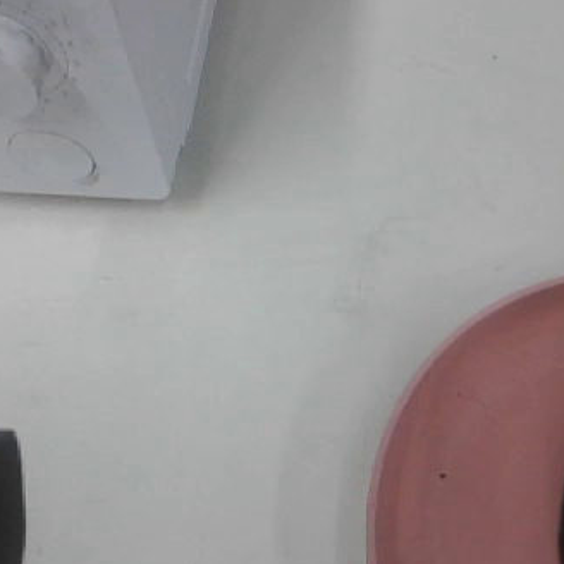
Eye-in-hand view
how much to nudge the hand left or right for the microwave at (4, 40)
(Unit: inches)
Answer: Left 3.7 in
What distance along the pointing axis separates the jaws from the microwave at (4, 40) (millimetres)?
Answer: About 202 mm
